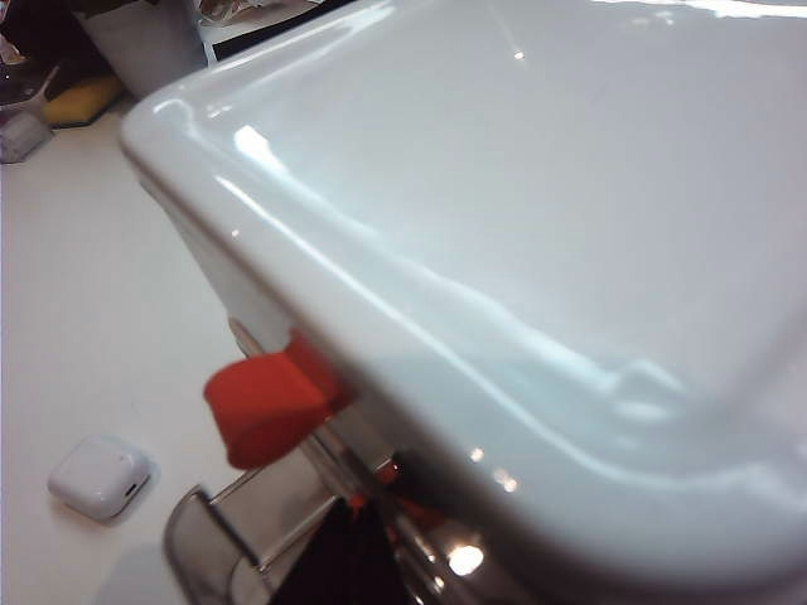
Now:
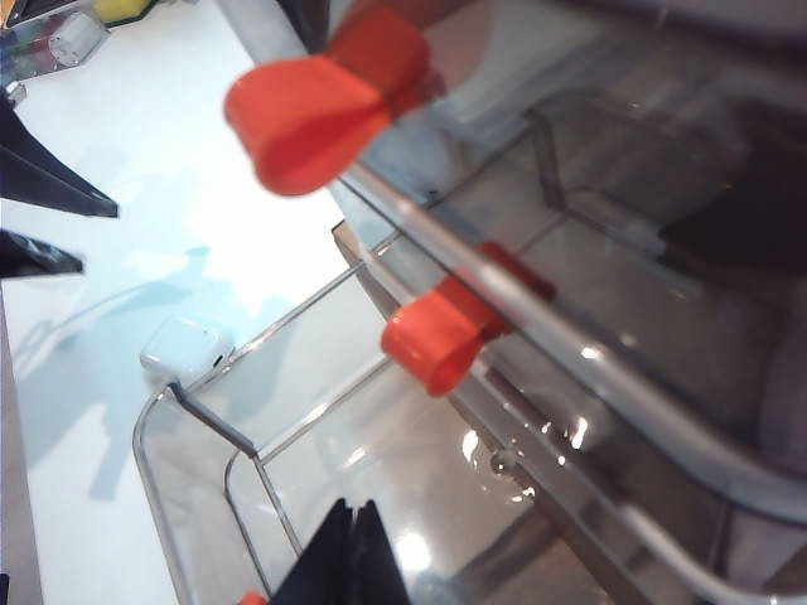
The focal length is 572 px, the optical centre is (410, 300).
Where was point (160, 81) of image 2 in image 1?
[101, 189]
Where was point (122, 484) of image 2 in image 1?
out of view
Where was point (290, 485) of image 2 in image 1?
out of view
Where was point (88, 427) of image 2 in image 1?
out of view
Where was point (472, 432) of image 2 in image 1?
hidden
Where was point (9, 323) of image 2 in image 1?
out of view
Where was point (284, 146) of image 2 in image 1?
[248, 434]
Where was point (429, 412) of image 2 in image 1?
hidden
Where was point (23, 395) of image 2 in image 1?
out of view
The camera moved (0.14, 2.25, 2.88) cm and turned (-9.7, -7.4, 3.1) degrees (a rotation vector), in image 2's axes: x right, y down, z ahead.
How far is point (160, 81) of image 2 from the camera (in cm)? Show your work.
Match in image 1: (101, 189)
Lens distortion: small
Without the rotation = (101, 189) rotated by (9.7, 7.4, -3.1) degrees = (172, 109)
Disparity in y = 109 − 81 = 28 px
Pixels from centre = 109 − 300 = -191 px
Depth = (focal length × move down − pixels from centre × move ahead) ÷ disparity = (572 × 2.25 − (-191) × 2.88) ÷ 28 = (1287 − (-550.08)) ÷ 28 = 1837.08 ÷ 28 = 65.6 cm
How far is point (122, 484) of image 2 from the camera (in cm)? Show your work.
Match in image 1: out of view, so can't triangulate
Depth ≈ 32.9 cm
